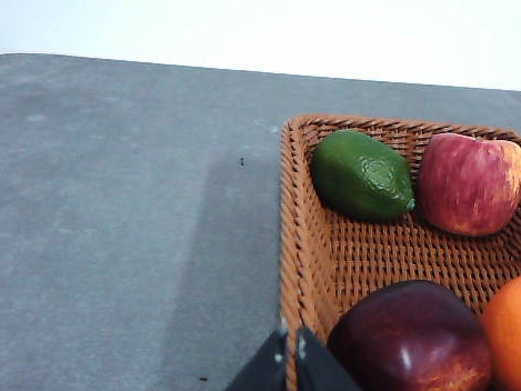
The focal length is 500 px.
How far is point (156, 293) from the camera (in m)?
0.31
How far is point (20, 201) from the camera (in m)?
0.38
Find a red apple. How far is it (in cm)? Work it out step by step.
Pixel: (471, 178)
Endpoints: (463, 235), (476, 139)
Apparent size = sqrt((476 - 463)^2 + (235 - 139)^2) = 97 px
Real size ≈ 6.5 cm
Distance = focal length * real size / apparent size = 500 * 6.5 / 97 = 33.5 cm
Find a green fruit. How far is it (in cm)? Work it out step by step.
Pixel: (360, 176)
Endpoints: (313, 153), (413, 203)
Apparent size = sqrt((413 - 313)^2 + (203 - 153)^2) = 112 px
Real size ≈ 8.1 cm
Distance = focal length * real size / apparent size = 500 * 8.1 / 112 = 36.2 cm
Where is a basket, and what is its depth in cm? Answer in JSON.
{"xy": [334, 257], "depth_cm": 33.5}
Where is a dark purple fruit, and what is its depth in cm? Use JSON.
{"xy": [409, 342], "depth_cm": 19.8}
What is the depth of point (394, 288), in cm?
22.4
